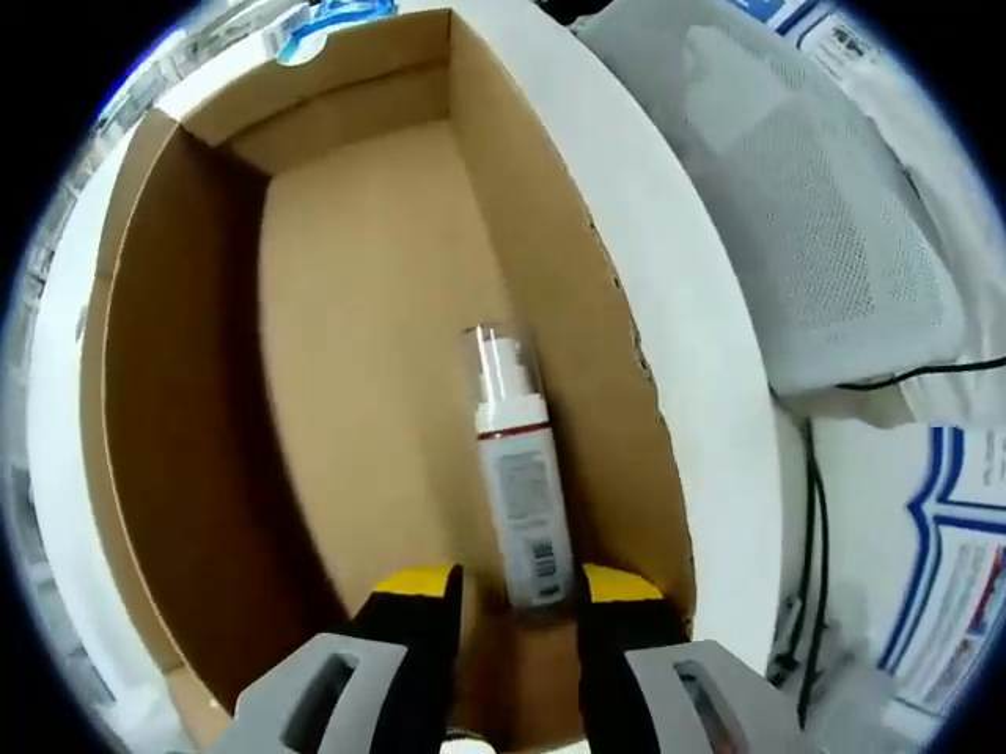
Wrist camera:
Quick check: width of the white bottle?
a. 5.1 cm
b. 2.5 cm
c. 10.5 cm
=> b.
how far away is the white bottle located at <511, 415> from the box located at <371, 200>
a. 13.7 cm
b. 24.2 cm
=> a.
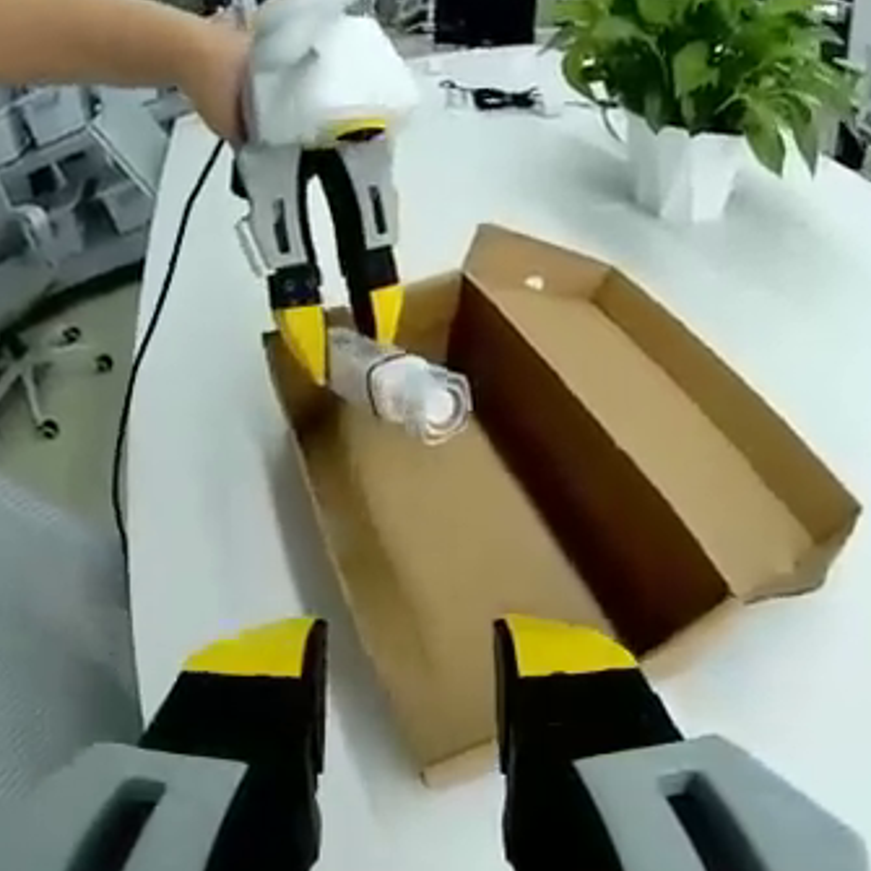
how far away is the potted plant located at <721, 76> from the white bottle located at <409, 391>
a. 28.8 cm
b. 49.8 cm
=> b.
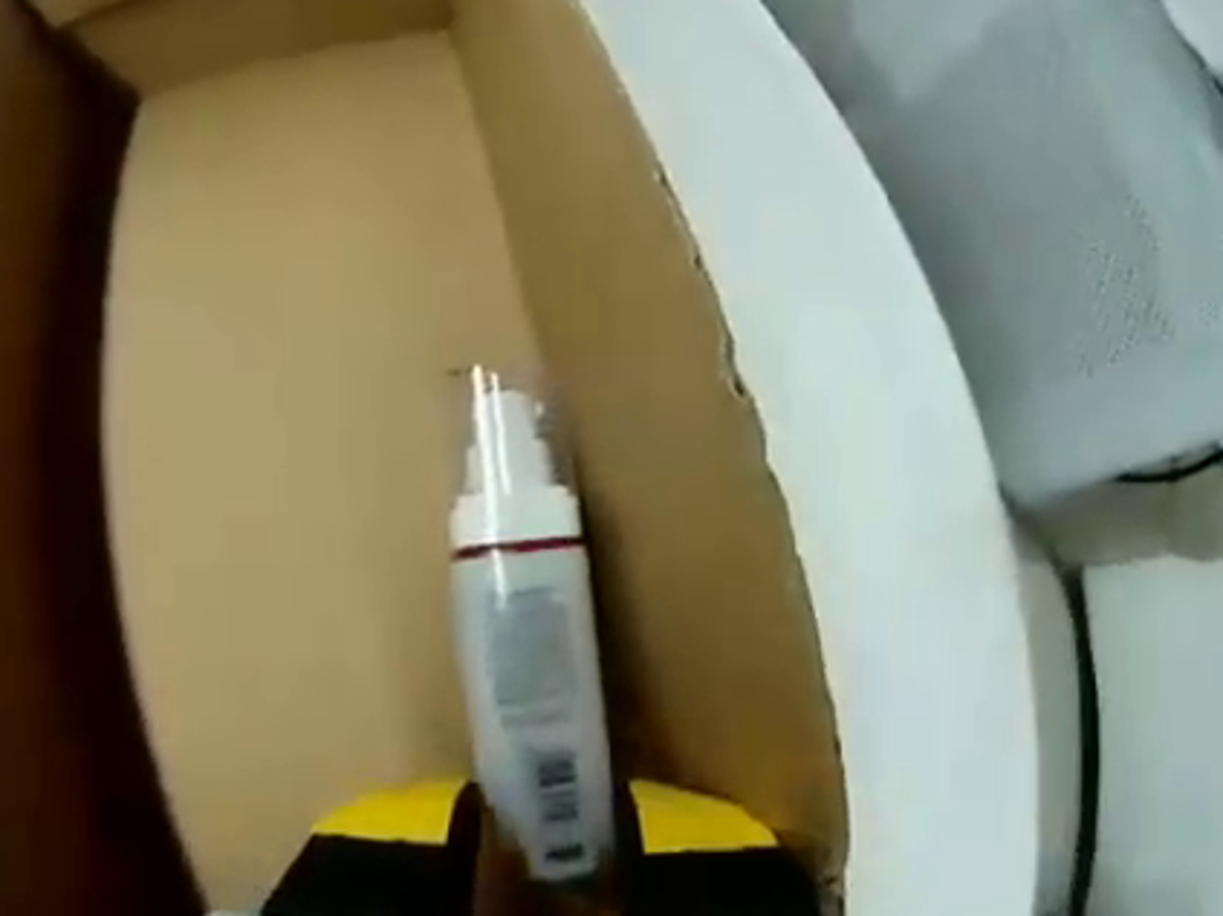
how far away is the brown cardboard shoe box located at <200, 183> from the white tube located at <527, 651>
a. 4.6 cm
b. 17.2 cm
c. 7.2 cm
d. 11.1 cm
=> b.
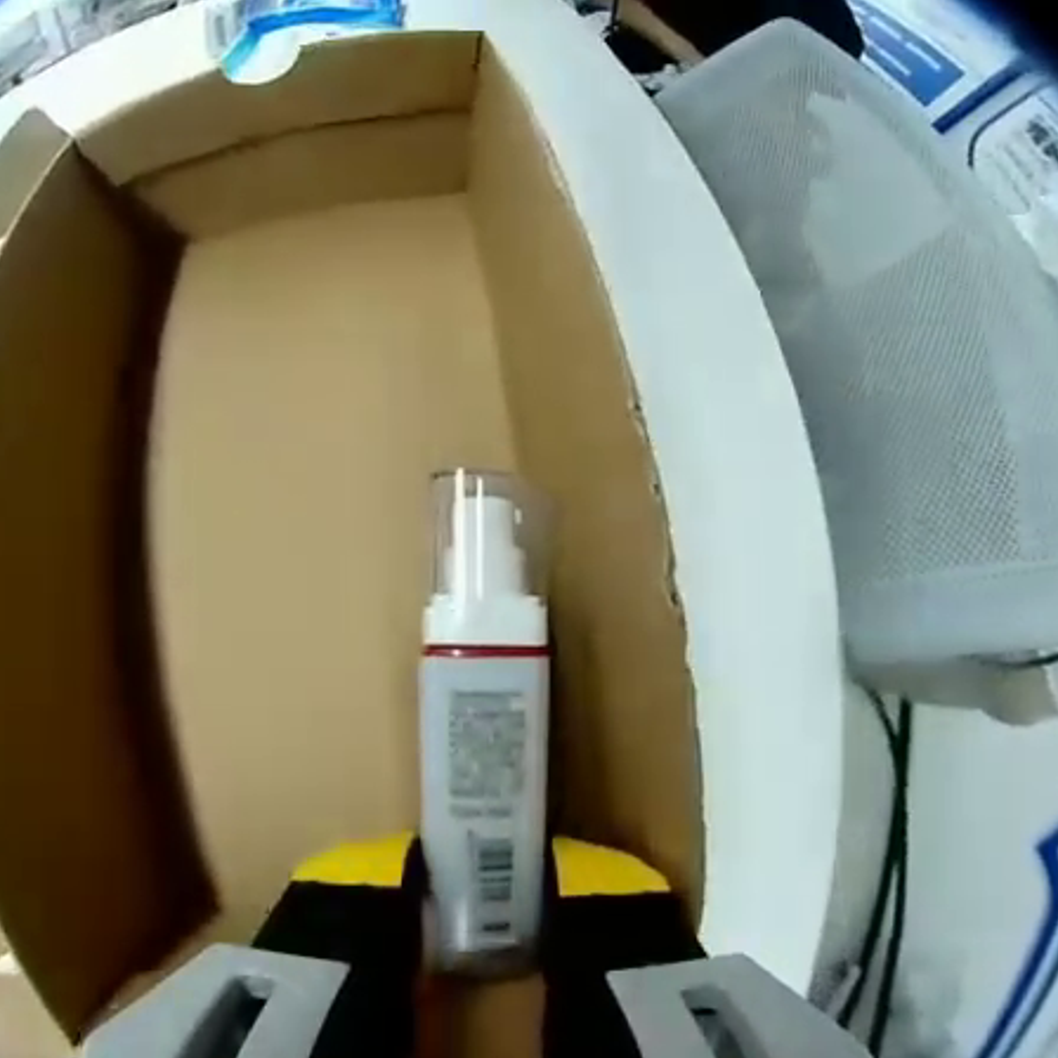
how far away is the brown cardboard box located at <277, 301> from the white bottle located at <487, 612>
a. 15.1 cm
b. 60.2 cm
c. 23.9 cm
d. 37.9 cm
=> a.
